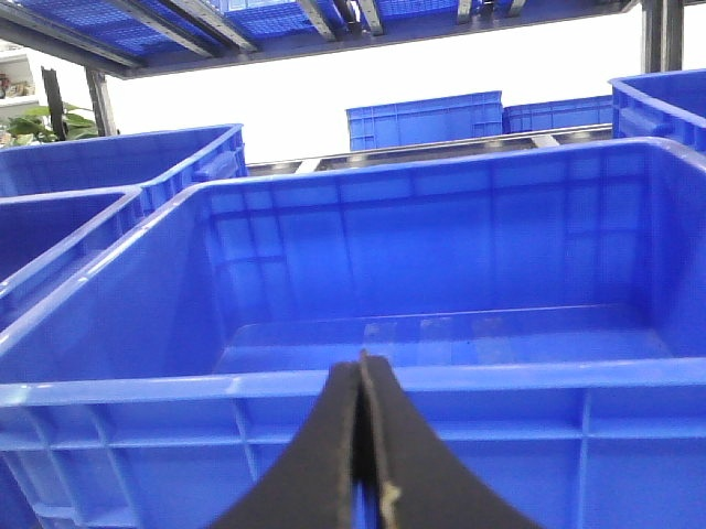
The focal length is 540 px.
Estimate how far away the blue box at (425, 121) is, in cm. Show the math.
True size ≈ 41.7 cm
Endpoints: (350, 130), (502, 112)
Size in the image = √((502 - 350)² + (130 - 112)²) = 153 px
Distance from the camera = focal length · true size / size in the image = 540 · 41.7 / 153 = 147.2 cm
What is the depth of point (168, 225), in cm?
45.8
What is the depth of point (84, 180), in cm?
90.3
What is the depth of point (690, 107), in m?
0.752
